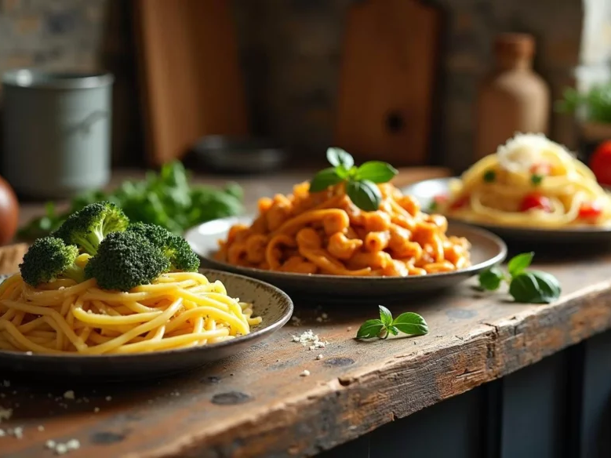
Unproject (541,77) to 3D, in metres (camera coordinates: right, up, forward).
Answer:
(0.86, 0.55, 3.36)

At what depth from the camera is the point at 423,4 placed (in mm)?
3537

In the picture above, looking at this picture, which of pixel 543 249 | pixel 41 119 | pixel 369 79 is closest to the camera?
pixel 543 249

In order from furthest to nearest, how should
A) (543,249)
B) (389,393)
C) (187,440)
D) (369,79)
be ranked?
1. (369,79)
2. (543,249)
3. (389,393)
4. (187,440)

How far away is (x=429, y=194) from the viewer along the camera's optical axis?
251 centimetres

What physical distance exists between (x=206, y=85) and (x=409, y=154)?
0.88m

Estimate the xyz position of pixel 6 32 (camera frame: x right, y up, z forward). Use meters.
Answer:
(-1.05, 0.69, 3.25)

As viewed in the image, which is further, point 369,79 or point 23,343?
point 369,79

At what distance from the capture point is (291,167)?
148 inches

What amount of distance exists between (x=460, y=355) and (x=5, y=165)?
2043 millimetres

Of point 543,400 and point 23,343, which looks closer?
point 23,343

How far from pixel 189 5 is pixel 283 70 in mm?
618

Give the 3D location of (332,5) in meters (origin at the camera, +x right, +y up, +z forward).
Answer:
(0.11, 0.94, 3.90)

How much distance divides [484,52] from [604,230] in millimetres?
1577

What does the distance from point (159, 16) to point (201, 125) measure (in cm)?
47

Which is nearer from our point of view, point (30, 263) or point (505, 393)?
point (30, 263)

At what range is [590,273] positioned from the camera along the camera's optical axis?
200cm

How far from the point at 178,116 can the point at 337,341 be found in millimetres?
2383

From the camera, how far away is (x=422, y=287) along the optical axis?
1622mm

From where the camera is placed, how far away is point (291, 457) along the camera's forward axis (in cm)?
123

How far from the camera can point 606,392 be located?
204cm

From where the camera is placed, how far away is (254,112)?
4.27 metres

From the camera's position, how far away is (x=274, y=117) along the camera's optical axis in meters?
4.23
